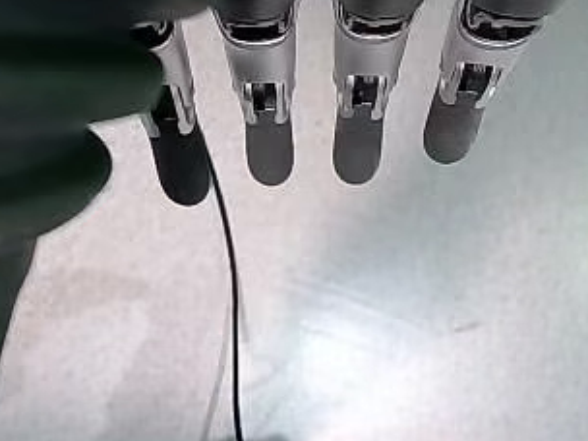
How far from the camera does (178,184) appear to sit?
0.174 metres

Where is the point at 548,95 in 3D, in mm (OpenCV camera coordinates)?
(266, -127, 665)

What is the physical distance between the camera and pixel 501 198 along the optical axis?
62.4cm

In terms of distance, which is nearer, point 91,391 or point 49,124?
point 49,124

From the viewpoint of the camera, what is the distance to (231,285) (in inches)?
21.66

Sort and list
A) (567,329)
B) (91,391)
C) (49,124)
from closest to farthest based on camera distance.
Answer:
(49,124)
(91,391)
(567,329)

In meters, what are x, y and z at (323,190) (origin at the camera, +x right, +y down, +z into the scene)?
(0.028, -0.027, 0.594)

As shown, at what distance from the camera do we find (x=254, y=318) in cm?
54.5

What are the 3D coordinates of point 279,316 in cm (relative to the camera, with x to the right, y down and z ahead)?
(-1.4, 8.7, 54.9)

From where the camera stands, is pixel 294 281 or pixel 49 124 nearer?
pixel 49 124

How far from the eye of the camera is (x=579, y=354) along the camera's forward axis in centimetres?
59.3

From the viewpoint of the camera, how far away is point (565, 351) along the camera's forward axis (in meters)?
0.591

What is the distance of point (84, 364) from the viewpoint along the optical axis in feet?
1.664

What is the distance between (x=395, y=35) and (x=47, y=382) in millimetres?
453

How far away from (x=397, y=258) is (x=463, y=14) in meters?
0.469

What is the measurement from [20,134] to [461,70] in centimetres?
11.7

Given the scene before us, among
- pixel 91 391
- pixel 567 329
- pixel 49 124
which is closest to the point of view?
pixel 49 124

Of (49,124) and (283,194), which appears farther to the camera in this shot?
(283,194)

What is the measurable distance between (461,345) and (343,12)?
48.4cm

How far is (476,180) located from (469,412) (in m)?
0.231

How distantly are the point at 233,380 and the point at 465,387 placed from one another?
0.221 meters

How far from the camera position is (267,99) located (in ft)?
0.490

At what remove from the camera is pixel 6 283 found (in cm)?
6.9
